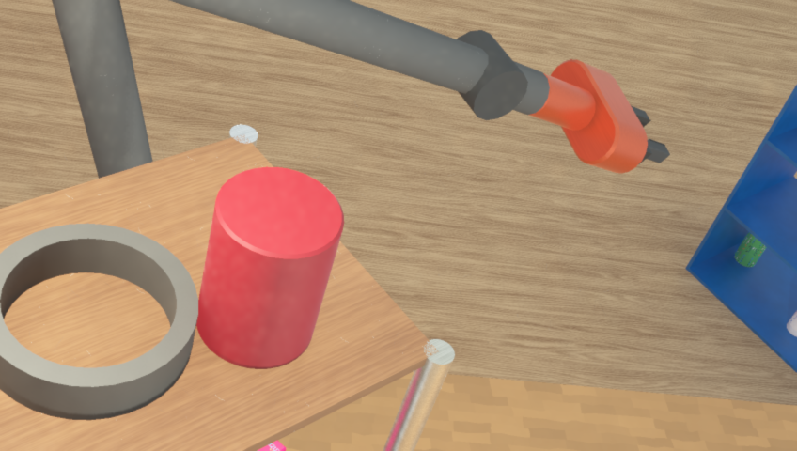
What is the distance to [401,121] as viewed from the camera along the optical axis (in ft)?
8.946

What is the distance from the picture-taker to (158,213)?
22.83 inches

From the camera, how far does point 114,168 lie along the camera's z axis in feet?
2.810

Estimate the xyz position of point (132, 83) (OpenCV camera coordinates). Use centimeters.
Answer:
(-19.3, -10.3, 81.2)

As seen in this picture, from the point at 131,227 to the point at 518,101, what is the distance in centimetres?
53.3

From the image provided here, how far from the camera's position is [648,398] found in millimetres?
1392

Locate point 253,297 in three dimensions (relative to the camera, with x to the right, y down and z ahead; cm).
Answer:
(-6.3, 3.1, 48.8)

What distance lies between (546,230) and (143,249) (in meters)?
2.091

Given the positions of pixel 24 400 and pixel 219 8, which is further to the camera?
pixel 219 8

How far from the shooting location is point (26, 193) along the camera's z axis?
7.446 ft

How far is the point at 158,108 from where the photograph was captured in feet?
8.362

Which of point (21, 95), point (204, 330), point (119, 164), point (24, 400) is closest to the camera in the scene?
point (24, 400)

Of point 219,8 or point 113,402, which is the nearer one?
point 113,402

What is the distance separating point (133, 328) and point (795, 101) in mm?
1993

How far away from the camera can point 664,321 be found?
2445mm

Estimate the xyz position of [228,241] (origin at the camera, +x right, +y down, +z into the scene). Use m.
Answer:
(-0.072, 0.007, 0.475)

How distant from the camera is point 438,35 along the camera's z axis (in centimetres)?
95.8

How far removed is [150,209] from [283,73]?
7.236 feet

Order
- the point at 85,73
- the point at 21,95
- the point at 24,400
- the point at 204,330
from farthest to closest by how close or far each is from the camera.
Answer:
the point at 21,95, the point at 85,73, the point at 204,330, the point at 24,400

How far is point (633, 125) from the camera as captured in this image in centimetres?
112.2

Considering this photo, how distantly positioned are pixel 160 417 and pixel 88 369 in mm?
40

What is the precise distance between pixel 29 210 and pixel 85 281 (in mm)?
54

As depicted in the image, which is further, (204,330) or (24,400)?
(204,330)
